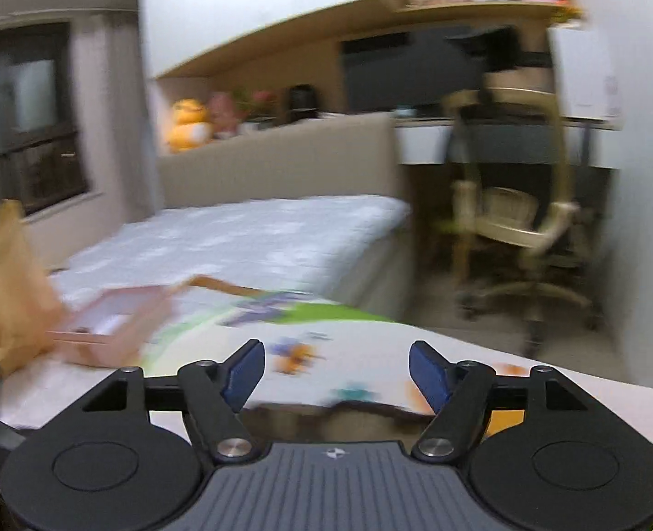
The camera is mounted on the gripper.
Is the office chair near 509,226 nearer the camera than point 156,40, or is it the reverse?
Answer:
office chair near 509,226
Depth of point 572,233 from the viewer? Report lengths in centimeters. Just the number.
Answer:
88.3
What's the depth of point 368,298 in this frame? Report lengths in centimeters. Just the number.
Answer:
107.1
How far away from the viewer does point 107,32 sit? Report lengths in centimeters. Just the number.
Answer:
199.2
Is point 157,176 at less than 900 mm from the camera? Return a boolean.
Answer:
false
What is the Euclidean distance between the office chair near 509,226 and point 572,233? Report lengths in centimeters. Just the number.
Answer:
22.0
